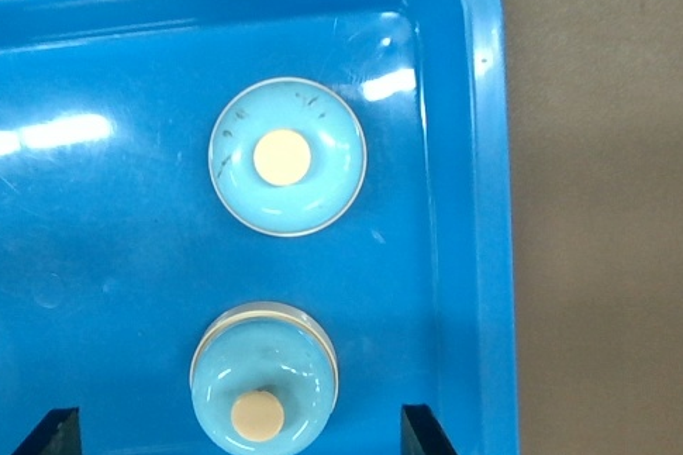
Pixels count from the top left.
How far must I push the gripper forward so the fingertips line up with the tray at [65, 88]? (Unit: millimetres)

84 millimetres

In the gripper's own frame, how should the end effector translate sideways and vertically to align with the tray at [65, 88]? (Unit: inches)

3.1 inches to the left / 4.2 inches up

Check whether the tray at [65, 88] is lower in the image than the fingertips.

no

